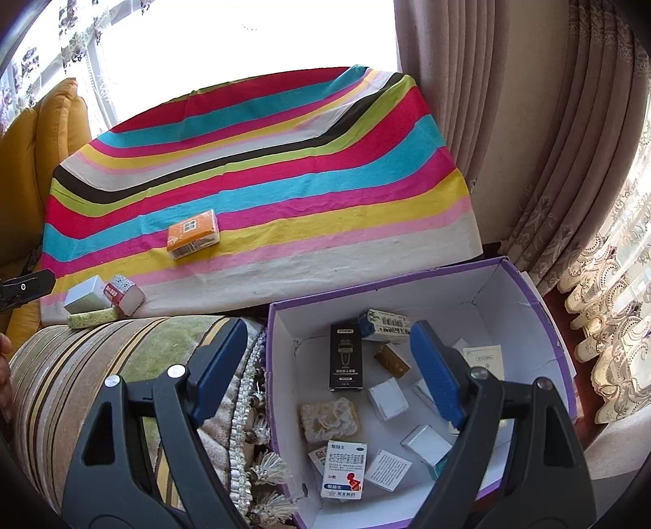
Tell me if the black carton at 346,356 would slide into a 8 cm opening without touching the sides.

yes

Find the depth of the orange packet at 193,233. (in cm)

Maybe 29.1 cm.

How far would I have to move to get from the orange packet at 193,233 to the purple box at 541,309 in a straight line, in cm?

My estimate is 44.5 cm.

